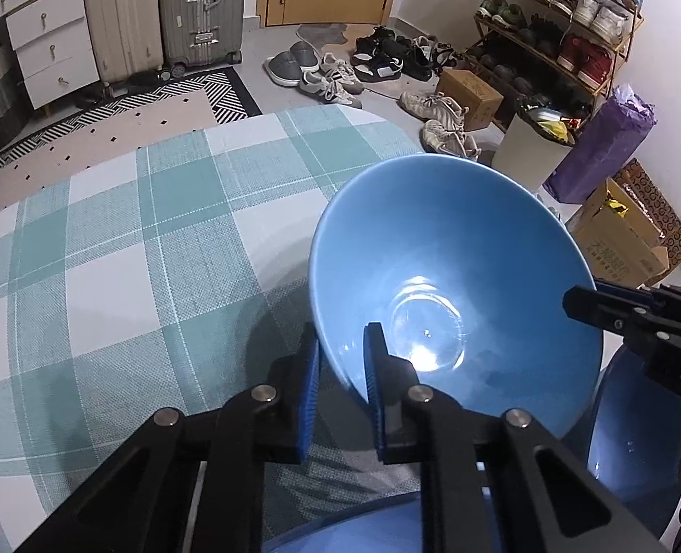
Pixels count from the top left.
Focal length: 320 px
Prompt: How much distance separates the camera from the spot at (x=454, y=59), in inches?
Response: Looks like 49.2in.

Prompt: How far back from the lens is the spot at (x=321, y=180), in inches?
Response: Maybe 10.2in.

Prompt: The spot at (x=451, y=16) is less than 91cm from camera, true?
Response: No.

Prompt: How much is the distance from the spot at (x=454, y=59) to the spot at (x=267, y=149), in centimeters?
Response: That's roughly 151.4cm.

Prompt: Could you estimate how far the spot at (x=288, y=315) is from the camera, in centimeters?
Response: Somewhere near 20.1cm.

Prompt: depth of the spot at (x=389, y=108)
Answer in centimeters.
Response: About 108.7cm from the camera.

